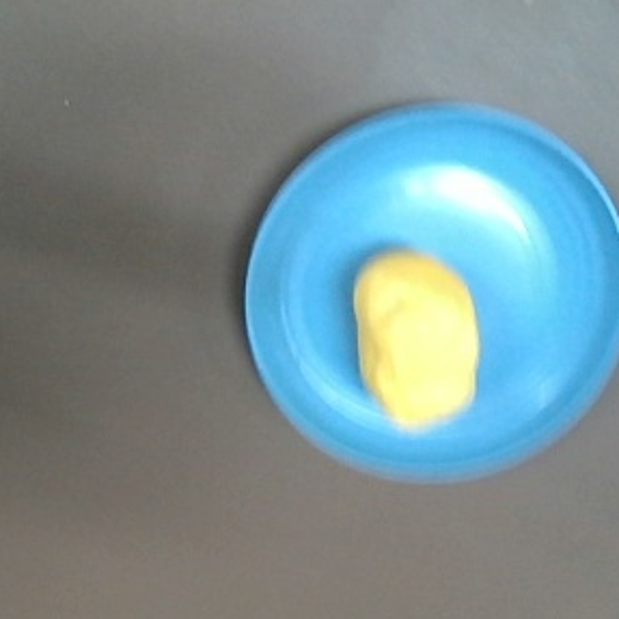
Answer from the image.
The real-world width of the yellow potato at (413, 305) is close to 5.9 centimetres.
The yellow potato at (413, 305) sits 40.3 centimetres from the camera.
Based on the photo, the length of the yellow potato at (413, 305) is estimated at 8.8 centimetres.
